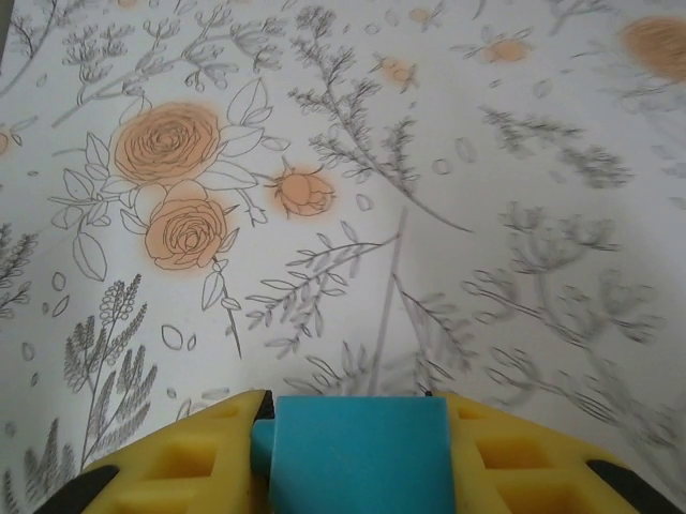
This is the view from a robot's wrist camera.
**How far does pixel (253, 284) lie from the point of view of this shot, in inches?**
approx. 4.9 inches

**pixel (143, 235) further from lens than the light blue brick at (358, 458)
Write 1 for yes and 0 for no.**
1

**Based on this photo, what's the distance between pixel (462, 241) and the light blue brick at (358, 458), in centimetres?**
approx. 8.0 centimetres

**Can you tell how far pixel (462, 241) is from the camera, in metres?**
approx. 0.129 metres

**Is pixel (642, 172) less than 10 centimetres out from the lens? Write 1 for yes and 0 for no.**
0

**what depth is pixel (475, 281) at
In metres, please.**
approx. 0.123 metres

